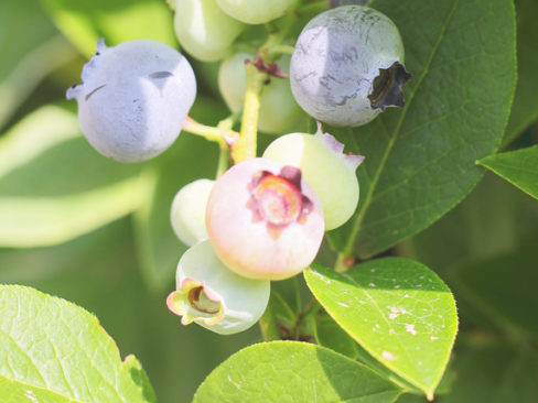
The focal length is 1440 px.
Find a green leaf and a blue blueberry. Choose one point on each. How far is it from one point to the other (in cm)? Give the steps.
Green leaf: at (436, 94), depth: about 15.5 cm
Blue blueberry: at (133, 98), depth: about 15.0 cm
Gap in the image plane: about 3.2 cm
Depth gap = 15.5 - 15.0 = 0.5 cm
Straight-line distance = sqrt(gap in the image plane^2 + depth gap^2) = sqrt(3.2^2 + 0.5^2) = 3.2 cm
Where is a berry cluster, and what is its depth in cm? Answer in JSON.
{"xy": [265, 93], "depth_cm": 15.7}
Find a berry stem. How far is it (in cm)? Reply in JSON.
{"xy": [248, 116], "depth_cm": 15.1}
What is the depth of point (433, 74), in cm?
15.5
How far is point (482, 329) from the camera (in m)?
0.20
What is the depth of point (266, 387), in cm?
14.4
